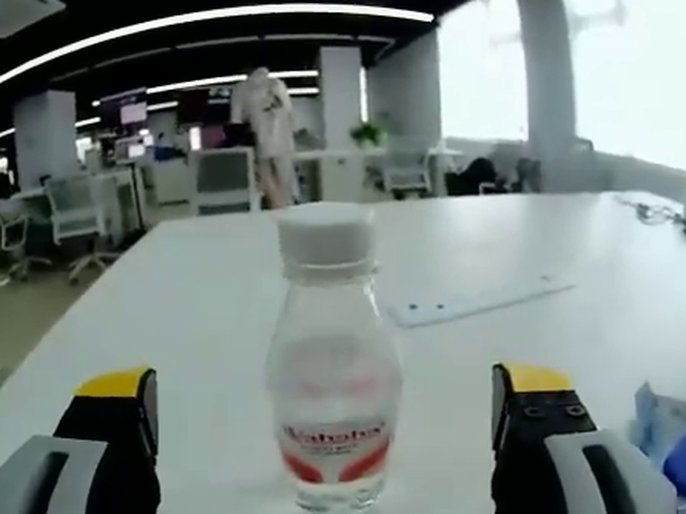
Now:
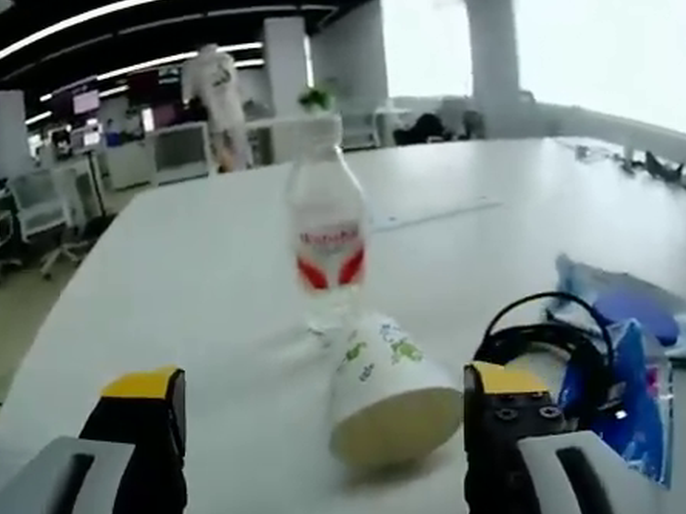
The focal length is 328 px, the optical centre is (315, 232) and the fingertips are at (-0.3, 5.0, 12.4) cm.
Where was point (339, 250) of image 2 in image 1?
[345, 451]
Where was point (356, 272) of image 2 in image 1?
[371, 466]
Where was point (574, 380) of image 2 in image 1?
out of view
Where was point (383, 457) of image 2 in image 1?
out of view
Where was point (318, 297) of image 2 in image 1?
[309, 484]
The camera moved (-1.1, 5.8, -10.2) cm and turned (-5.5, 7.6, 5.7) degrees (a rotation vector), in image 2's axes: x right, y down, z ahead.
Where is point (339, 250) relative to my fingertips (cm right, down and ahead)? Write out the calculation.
Same point in image 1: (345, 451)
Lens distortion: too large to triangulate
Estimated depth ≈ 21.3 cm
Right of the camera = (x - centre x) × depth / focal length = (339 - 315) × 21.3 / 328 = 1.6 cm
Down from the camera = (y - centre y) × depth / focal length = (250 - 232) × 21.3 / 328 = 1.2 cm
Offset = (right, down, depth) - fingertips = (1.6, 1.2, 21.3) - (-0.3, 5.0, 12.4) = (1.9, -3.8, 8.9) cm
If I closed now, would that point be between the fingertips? no
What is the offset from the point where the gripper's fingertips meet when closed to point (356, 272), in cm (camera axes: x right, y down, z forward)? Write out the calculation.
Same point in image 1: (371, 466)
Lens distortion: too large to triangulate
Estimated depth ≈ 22.4 cm
Right of the camera = (x - centre x) × depth / focal length = (356 - 315) × 22.4 / 328 = 2.8 cm
Down from the camera = (y - centre y) × depth / focal length = (272 - 232) × 22.4 / 328 = 2.7 cm
Offset = (right, down, depth) - fingertips = (2.8, 2.7, 22.4) - (-0.3, 5.0, 12.4) = (3.1, -2.3, 10.0) cm
If I closed now, would that point be between the fingertips? no
